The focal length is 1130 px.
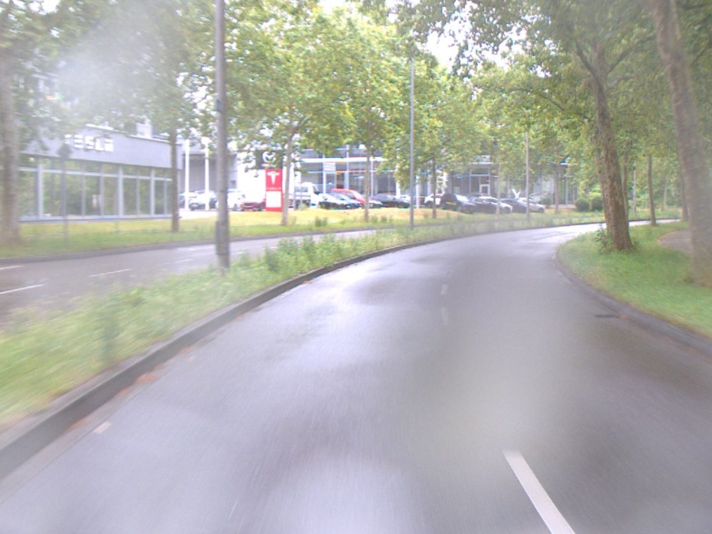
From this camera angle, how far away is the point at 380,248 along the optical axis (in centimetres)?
3941

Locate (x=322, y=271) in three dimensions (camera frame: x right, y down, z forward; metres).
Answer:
(-0.79, 0.11, 26.70)

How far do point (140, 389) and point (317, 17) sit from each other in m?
51.3

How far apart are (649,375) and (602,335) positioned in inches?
152

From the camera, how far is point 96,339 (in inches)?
413

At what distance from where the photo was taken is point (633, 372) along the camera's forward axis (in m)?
11.2

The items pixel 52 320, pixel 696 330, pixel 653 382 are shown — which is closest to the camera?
pixel 653 382

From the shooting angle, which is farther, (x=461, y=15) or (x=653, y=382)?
(x=461, y=15)

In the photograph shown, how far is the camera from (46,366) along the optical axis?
8702mm

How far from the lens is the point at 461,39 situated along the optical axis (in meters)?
38.6

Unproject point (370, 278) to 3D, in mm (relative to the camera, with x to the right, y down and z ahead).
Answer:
(315, 238, 24840)

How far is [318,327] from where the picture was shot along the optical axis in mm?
14698

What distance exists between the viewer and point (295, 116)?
60529 mm

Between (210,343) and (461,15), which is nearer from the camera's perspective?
(210,343)

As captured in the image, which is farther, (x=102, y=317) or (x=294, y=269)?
(x=294, y=269)

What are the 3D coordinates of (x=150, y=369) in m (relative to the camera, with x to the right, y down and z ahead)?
(-1.85, 0.87, 10.23)

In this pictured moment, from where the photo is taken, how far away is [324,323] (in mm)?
15115

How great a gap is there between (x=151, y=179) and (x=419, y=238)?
1002 inches

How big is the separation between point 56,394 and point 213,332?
230 inches

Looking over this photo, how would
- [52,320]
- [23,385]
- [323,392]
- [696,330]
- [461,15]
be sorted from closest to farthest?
[23,385], [323,392], [52,320], [696,330], [461,15]

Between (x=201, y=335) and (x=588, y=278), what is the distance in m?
13.3

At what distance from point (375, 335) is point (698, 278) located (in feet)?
30.1

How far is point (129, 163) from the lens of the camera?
66048 millimetres
